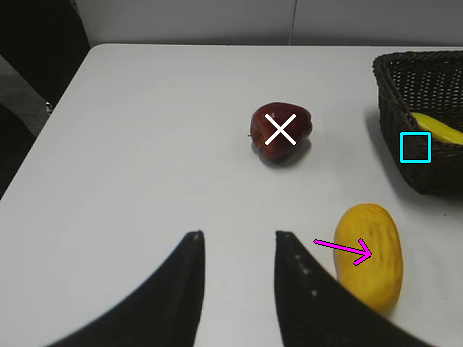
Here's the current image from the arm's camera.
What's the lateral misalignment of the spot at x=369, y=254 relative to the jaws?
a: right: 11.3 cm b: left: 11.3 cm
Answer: a
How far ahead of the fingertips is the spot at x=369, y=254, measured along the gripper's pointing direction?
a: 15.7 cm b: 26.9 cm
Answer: a
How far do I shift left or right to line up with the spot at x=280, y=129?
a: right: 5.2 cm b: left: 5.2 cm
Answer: a
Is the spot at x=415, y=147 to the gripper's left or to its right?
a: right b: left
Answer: a
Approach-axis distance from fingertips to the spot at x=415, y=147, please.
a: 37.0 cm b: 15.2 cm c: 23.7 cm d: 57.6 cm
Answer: c
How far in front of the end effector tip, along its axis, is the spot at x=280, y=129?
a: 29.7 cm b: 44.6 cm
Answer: a
